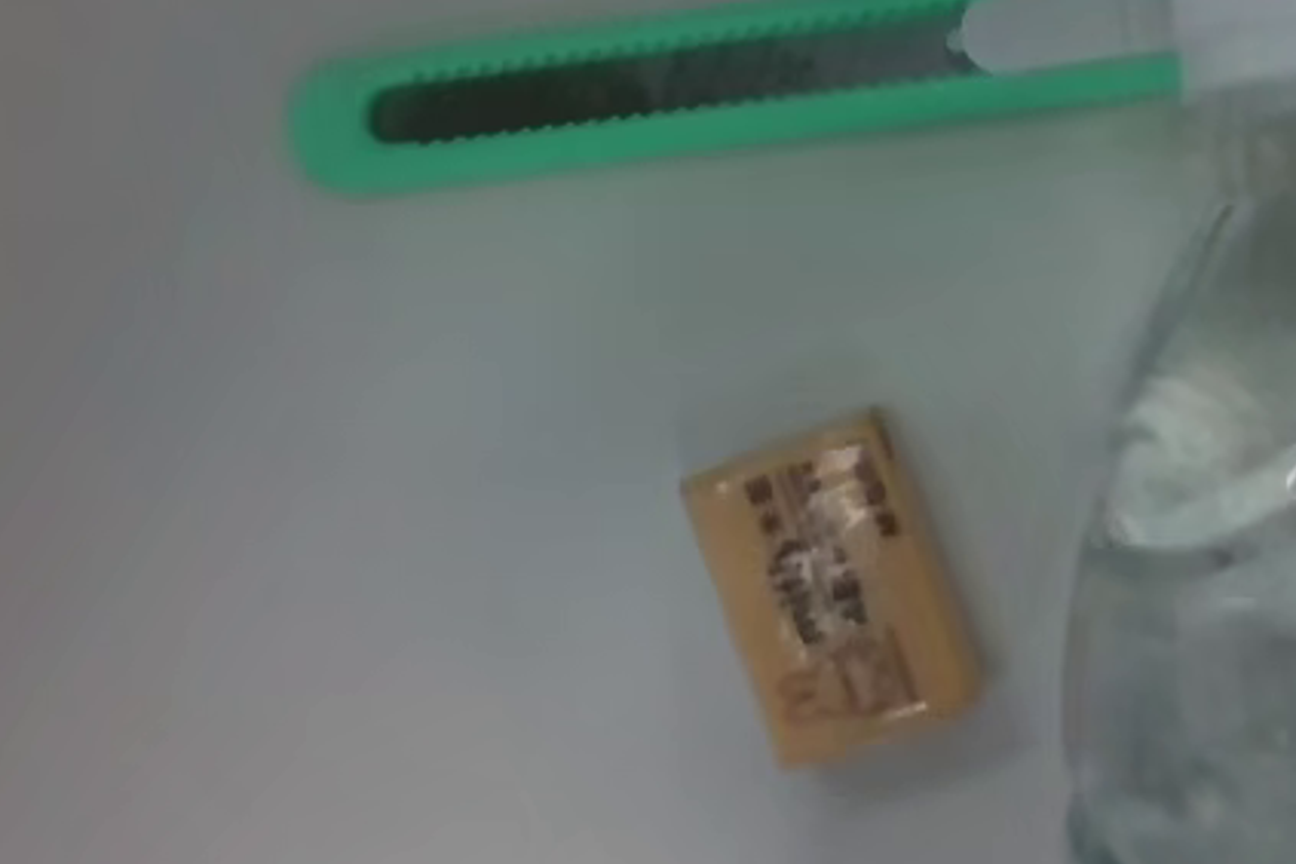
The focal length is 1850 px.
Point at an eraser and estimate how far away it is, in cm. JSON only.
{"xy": [837, 583], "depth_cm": 18.8}
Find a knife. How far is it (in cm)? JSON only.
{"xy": [730, 78], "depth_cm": 19.9}
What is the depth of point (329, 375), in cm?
20.7
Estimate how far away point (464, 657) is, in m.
0.203
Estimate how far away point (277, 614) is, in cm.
20.6
